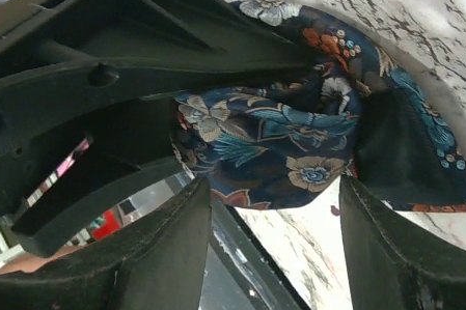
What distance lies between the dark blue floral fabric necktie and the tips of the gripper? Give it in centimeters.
1.5cm
